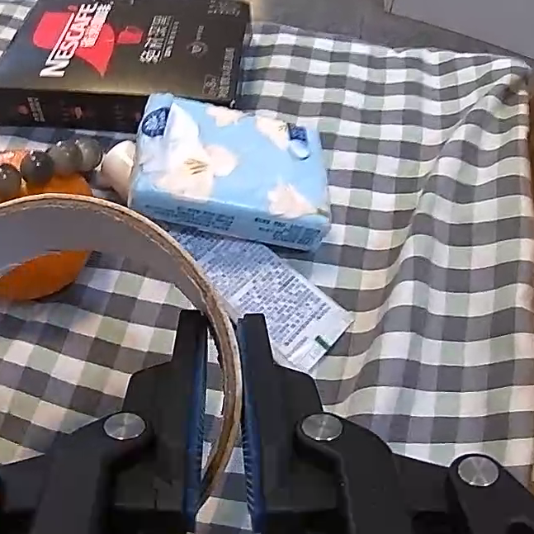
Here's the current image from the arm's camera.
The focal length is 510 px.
Prompt: Suppose the photo is turned upside down. Does the printed sachet @ [269, 293] end up nearer the top than the blue tissue pack?
Response: Yes

Prompt: If y counts upward from the bottom of the image, does min(y of the blue tissue pack, y of the printed sachet @ [269, 293]) equal the y of the blue tissue pack?
Response: No

